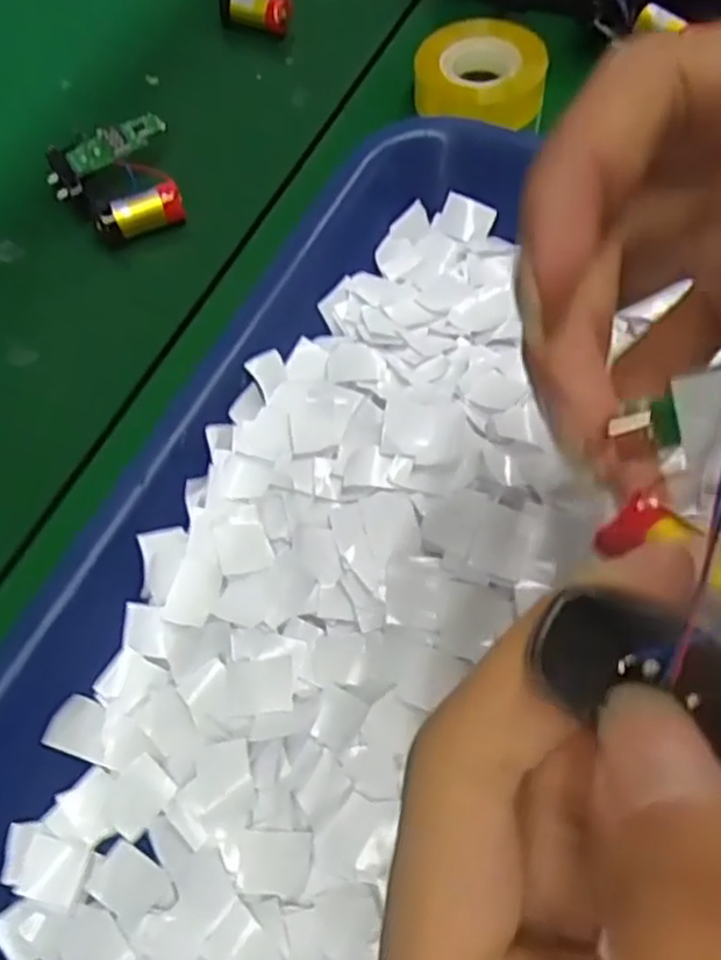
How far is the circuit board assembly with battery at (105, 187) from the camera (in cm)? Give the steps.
Endpoints: (47, 164), (166, 128)
True size ≈ 5.3 cm
Apparent size = sqrt((166 - 47)^2 + (164 - 128)^2) = 124 px
Focal length ≈ 760 px
Depth = focal length * true size / apparent size = 760 * 5.3 / 124 = 32.5 cm
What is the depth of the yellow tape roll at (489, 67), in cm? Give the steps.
Endpoints: (413, 73), (547, 73)
True size ≈ 6.0 cm
Apparent size = 547 - 413 = 134 px
Depth = focal length * true size / apparent size = 760 * 6.0 / 134 = 34.0 cm
